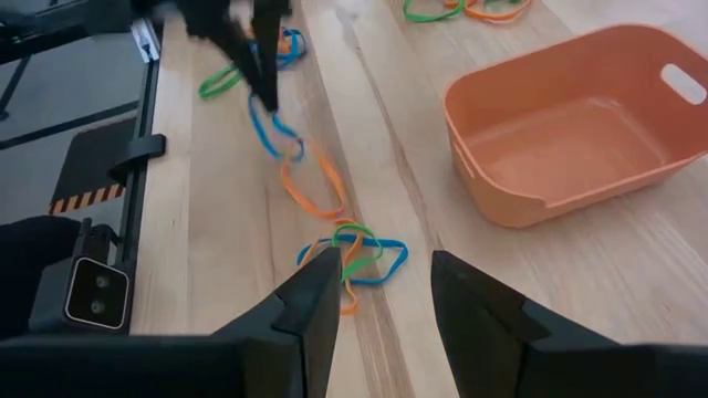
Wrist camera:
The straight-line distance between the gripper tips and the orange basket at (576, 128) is 9 inches.
